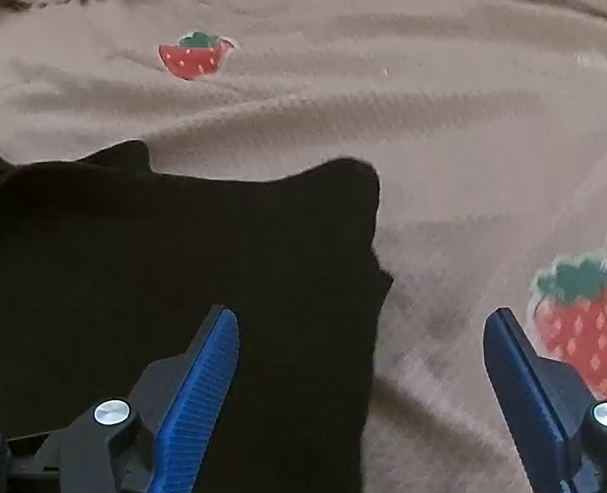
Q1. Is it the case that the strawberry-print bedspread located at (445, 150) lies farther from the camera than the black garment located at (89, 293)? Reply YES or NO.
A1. YES

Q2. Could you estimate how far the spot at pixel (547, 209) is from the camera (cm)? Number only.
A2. 20.3

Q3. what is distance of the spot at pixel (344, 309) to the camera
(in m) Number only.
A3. 0.169

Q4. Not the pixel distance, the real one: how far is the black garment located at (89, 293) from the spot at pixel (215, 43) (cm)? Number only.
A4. 20.5

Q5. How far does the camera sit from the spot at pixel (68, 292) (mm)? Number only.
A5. 182

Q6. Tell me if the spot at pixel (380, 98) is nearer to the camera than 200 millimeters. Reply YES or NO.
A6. NO

